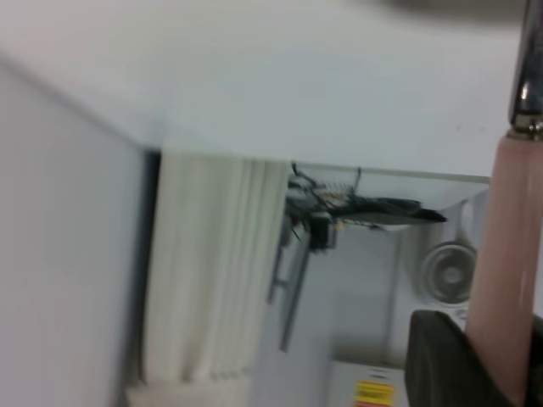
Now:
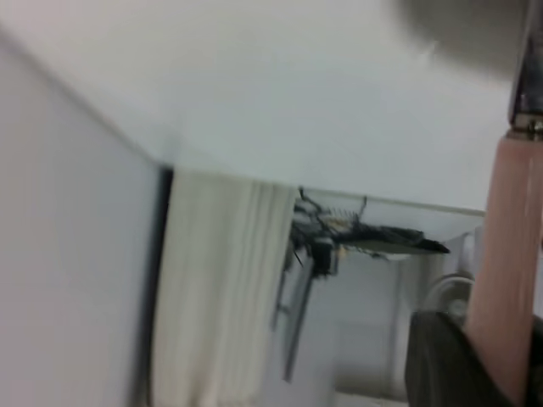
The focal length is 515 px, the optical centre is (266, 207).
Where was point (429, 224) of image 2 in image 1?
[426, 192]
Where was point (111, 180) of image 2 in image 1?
[96, 163]
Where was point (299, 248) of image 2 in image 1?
[297, 224]
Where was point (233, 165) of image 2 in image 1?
[221, 144]
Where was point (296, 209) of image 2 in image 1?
[291, 185]
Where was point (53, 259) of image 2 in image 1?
[38, 248]
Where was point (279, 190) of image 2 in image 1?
[271, 166]
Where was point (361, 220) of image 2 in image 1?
[357, 193]
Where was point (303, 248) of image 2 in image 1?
[300, 224]
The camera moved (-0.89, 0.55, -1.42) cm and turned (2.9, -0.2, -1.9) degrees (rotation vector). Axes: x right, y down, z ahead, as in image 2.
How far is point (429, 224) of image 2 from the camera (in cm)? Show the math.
In image 1: (426, 192)
Lens distortion: small
With the camera's turn undone = (426, 192) rotated by (-2.9, 0.2, 1.9) degrees = (428, 223)
Disparity in x = 428 - 429 = -1 px, too small to triangulate
Depth ≈ 122.3 cm
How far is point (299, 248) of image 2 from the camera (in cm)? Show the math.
In image 1: (297, 224)
Lens distortion: small
With the camera's turn undone = (297, 224) rotated by (-2.9, 0.2, 1.9) degrees = (298, 251)
Disparity in y = 251 - 248 = 3 px, too small to triangulate
Depth ≈ 193.2 cm
